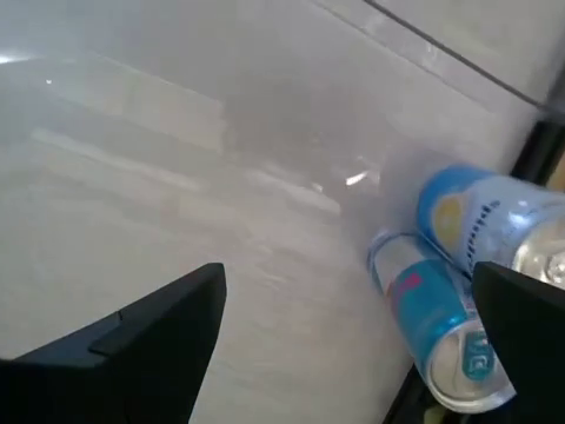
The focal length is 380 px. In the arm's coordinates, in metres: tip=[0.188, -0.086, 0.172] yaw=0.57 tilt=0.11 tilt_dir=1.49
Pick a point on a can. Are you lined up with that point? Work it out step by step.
Can: pixel (513, 224)
Where the gripper would land: (313, 169)
Error right in the image ≈ 0.095 m
Error up in the image ≈ -0.011 m
Image right, in the arm's axes = (cos(yaw), sin(yaw)) = (cos(0.57), sin(0.57)) = (0.842, 0.540)
Image up, in the arm's axes = (-sin(yaw), cos(yaw)) = (-0.540, 0.842)
Move = error right * image right + error up * image up = 0.095 * (0.842, 0.540) + (-0.011) * (-0.540, 0.842) = (0.086, 0.042) m
Goal = tip + move = (0.188, -0.086) + (0.086, 0.042) = (0.274, -0.044) m
Length of the move = sqrt(0.086^2 + 0.042^2) = 0.096 m
Lined up (within 0.02 m)? 0.096 >= 0.02, so no
